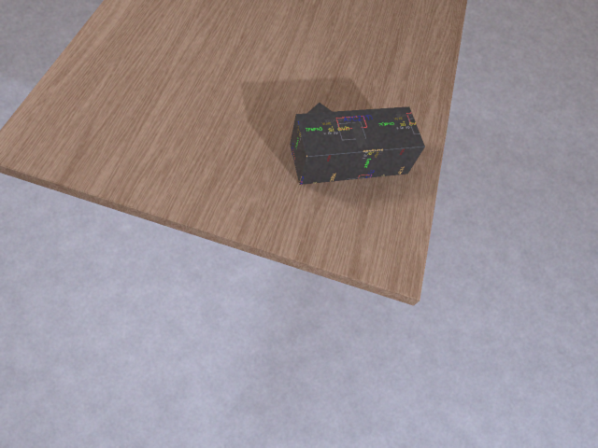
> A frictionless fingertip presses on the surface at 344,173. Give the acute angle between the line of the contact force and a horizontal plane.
0°.
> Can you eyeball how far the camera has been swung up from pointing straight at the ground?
28°.
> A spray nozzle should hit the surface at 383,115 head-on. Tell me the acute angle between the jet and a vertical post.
0°.
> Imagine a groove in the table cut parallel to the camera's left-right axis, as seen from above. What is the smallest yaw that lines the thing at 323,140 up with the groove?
12°.
